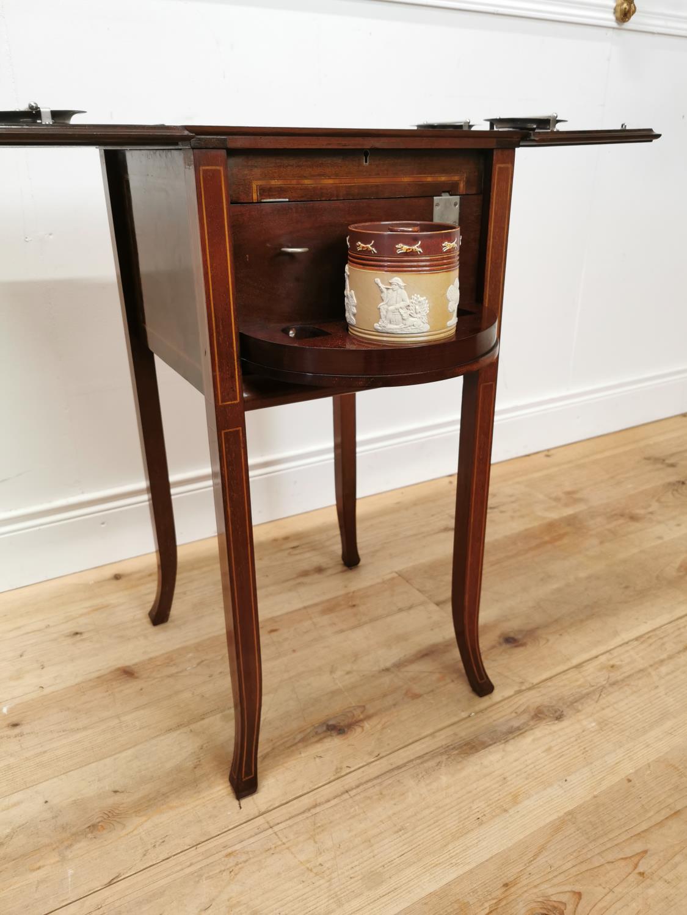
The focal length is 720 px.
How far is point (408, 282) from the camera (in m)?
0.861
